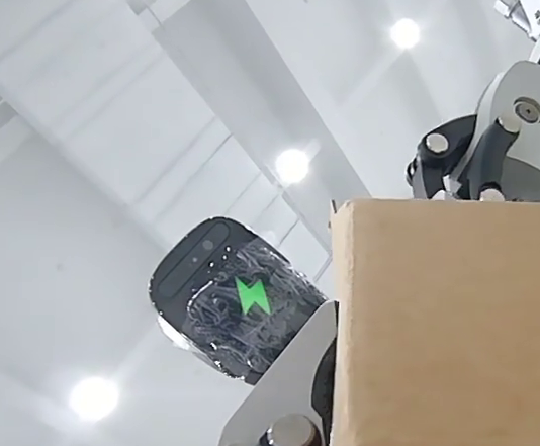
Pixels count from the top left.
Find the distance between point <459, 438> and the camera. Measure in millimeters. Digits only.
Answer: 59
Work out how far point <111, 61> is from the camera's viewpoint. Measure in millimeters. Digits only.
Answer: 3412
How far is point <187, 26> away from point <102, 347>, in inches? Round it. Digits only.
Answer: 86
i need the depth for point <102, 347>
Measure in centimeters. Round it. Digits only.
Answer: 332
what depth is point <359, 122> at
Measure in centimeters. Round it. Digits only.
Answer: 412
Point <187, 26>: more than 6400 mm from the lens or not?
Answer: no
